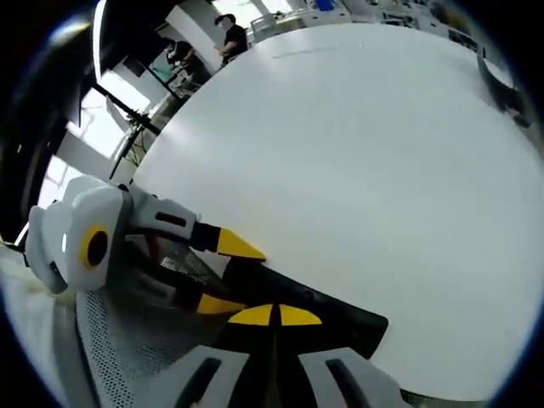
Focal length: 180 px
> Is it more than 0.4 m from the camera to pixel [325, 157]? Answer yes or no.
No
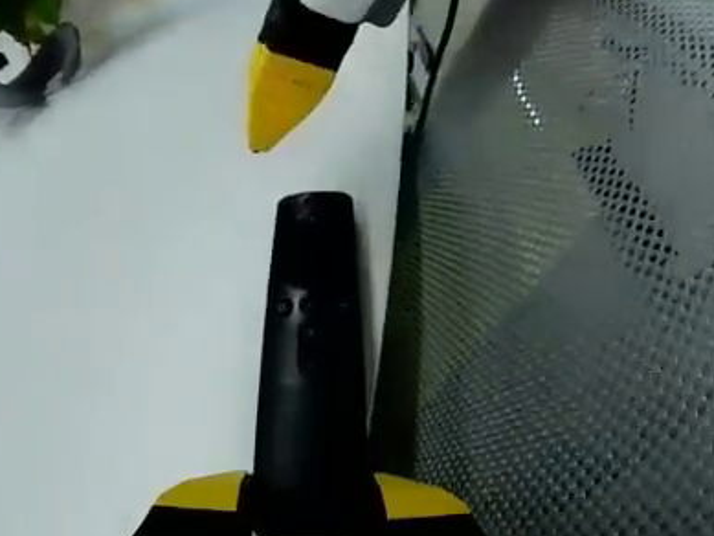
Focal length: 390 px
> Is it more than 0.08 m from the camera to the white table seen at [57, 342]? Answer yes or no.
Yes
